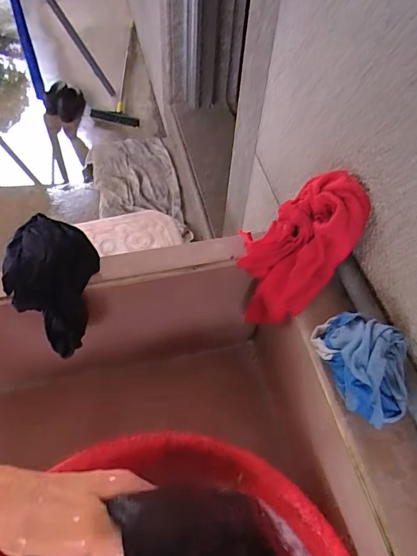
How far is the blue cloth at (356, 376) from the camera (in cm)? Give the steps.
Endpoints: (374, 319), (374, 427)
Physical span ≈ 9.4 cm
Span in the image = 427 - 319 = 108 px
Focal length ≈ 430 px
Distance from the camera = focal length · physical span / span in the image = 430 · 9.4 / 108 = 37.4 cm
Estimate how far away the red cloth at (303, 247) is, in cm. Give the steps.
Endpoints: (246, 304), (370, 208)
Physical span ≈ 16.8 cm
Span in the image = √((370 - 246)² + (304 - 208)²) = 157 px
Distance from the camera = focal length · physical span / span in the image = 430 · 16.8 / 157 = 46.0 cm
